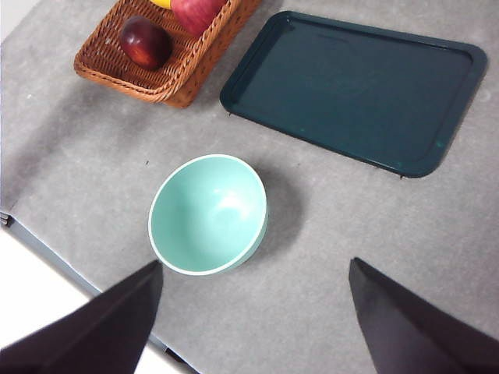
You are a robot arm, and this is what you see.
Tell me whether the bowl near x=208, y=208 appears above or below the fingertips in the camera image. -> above
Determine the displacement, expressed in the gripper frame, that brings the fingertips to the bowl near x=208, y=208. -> left by 0.050 m, down by 0.084 m, forward by 0.233 m
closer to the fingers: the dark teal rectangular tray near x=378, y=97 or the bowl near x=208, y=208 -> bowl
